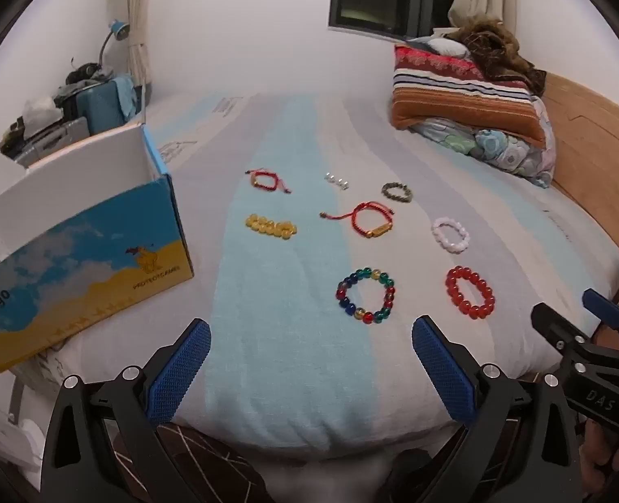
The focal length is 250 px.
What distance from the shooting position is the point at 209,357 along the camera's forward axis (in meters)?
0.181

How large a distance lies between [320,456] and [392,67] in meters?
1.499

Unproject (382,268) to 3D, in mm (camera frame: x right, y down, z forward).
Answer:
(81, 19, 269)

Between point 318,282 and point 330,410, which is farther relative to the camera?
point 318,282

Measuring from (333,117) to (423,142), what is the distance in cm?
35.1

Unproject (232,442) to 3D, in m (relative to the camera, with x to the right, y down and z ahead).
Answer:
(-0.065, 0.160, 0.157)

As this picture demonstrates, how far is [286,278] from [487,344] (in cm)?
22.7

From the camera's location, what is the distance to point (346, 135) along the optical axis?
695 millimetres

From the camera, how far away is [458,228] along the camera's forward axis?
13.38 inches

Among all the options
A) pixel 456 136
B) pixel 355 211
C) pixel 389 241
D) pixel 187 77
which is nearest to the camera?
pixel 389 241

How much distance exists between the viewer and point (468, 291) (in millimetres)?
255

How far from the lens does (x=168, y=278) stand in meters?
0.216

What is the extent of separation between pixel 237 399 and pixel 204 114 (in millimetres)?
989

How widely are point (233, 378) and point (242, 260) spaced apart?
0.125 m

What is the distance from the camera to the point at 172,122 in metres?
0.746

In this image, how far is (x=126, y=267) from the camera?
17.5 centimetres

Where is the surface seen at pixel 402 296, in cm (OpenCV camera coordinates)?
(9.6, 4.6, 24.4)

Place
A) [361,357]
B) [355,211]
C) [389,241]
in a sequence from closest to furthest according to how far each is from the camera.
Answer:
[361,357]
[389,241]
[355,211]

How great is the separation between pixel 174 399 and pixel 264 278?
0.183m

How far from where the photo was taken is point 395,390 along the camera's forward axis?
0.173m

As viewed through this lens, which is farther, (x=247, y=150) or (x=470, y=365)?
(x=247, y=150)

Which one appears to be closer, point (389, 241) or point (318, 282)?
point (318, 282)

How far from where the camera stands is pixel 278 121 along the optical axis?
74.6 cm
